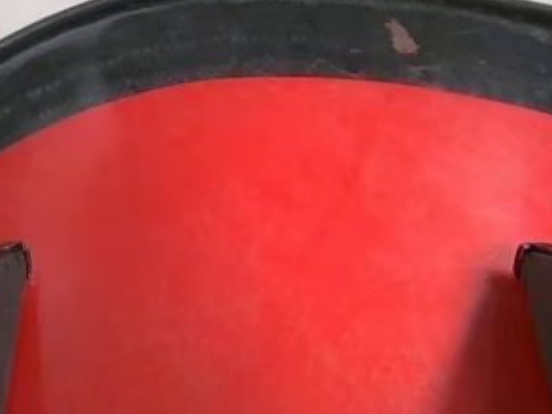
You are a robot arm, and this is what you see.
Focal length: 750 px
Prompt: Estimate how far point (17, 100) lies from point (211, 196) in the physical scene.
1: 1.2 centimetres
2: 1.8 centimetres
3: 2.6 centimetres
4: 3.8 centimetres
Response: 4

Prompt: Out of point (161, 373) and point (59, 70), which one is the farther away?
1: point (59, 70)
2: point (161, 373)
Response: 1

Prompt: Give me the range from the camera to point (211, 196).
1: 34.8 centimetres
2: 61.0 centimetres
3: 11.3 centimetres
4: 19.8 centimetres
Response: 3

Prompt: Tell me the distance between point (106, 288) and point (485, 318).
1: 5.3 centimetres
2: 11.4 centimetres
Response: 1

